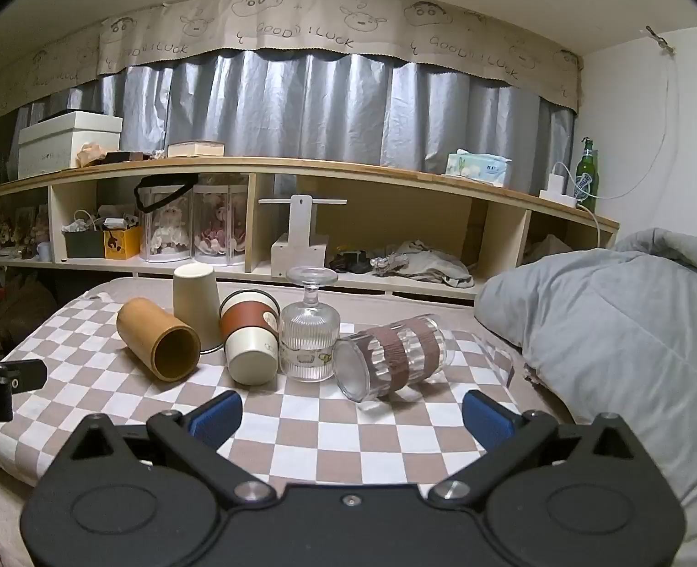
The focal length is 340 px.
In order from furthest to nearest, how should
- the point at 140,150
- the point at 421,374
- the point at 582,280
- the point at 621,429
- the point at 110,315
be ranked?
the point at 140,150 > the point at 582,280 > the point at 110,315 > the point at 421,374 > the point at 621,429

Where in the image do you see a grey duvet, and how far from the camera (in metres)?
(612,339), 0.406 metres

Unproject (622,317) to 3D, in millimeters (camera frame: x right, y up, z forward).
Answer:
(440, -45, 417)

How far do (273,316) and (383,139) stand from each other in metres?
0.833

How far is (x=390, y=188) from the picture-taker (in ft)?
3.364

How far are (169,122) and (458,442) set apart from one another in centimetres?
129.9

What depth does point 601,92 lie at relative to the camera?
822mm

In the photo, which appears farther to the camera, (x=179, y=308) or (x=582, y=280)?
(x=582, y=280)

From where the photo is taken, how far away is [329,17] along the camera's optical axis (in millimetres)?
875

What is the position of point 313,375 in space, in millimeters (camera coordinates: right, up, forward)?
(-41, -109, 395)

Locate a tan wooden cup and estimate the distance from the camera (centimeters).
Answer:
[158,339], 33.1 centimeters

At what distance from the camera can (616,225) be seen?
2.656ft

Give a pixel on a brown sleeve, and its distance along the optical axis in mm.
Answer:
(245, 315), 394 mm

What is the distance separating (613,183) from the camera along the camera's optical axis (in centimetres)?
82.8

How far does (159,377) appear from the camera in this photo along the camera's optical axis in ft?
1.119

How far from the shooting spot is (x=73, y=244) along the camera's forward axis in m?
0.840

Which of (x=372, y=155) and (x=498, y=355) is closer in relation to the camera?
(x=498, y=355)

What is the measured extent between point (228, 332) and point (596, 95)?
1365 mm

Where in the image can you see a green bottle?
(586,175)

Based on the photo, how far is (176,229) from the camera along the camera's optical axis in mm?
901

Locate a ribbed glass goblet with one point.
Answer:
[310, 332]

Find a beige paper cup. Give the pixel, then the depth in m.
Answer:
(196, 299), 0.411 m

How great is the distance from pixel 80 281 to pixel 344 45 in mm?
1141
